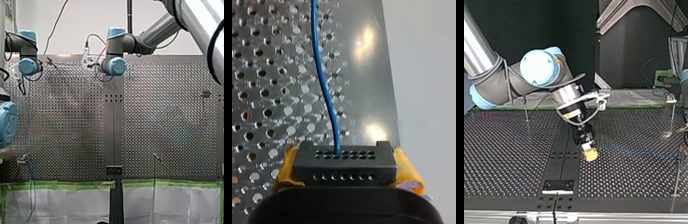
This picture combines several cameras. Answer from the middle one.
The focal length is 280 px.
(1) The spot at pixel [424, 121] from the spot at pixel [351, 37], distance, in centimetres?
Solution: 12 centimetres
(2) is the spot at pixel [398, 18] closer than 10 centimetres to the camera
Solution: No
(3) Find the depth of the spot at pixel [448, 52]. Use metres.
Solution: 0.32 metres
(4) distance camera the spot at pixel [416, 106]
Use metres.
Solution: 0.31 metres
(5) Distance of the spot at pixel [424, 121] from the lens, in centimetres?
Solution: 31 centimetres
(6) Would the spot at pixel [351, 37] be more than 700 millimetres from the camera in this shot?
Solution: No
